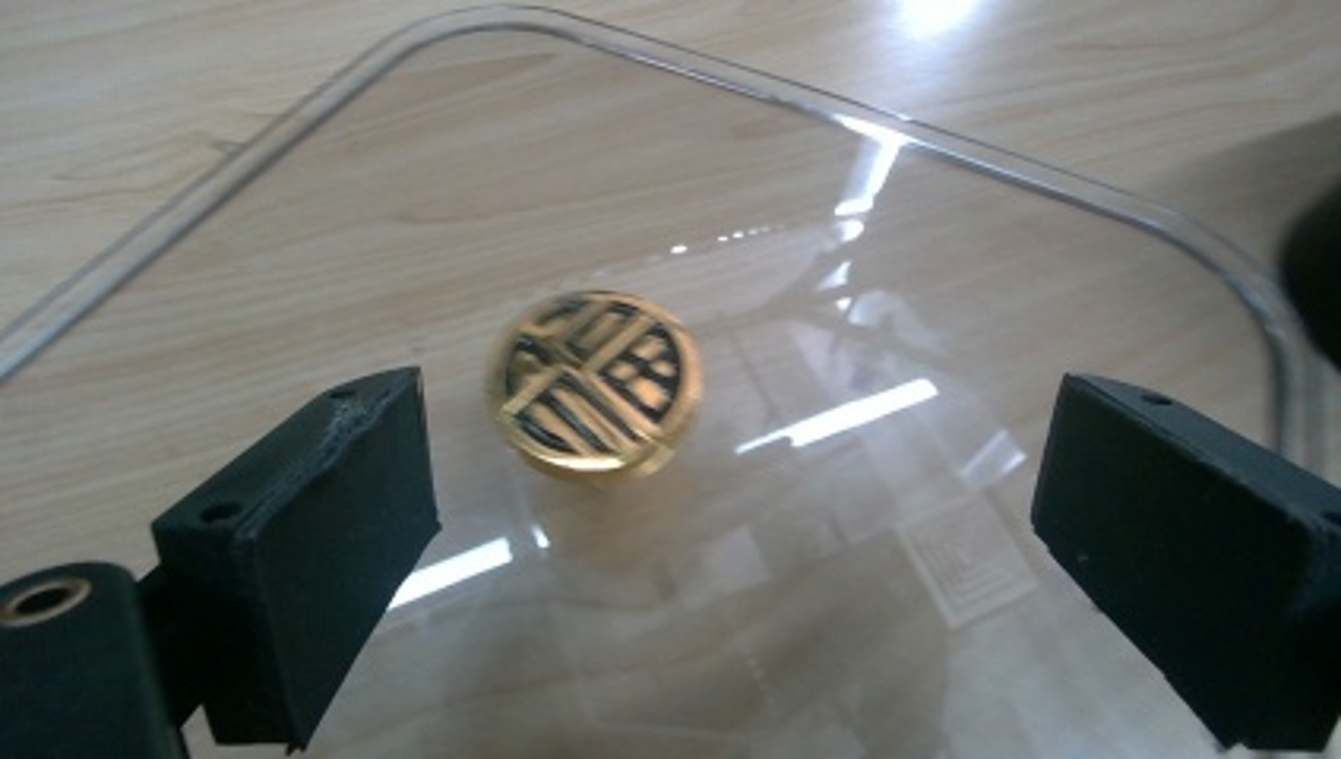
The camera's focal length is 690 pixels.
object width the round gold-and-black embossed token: 3.2 centimeters
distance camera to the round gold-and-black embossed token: 10.9 centimeters
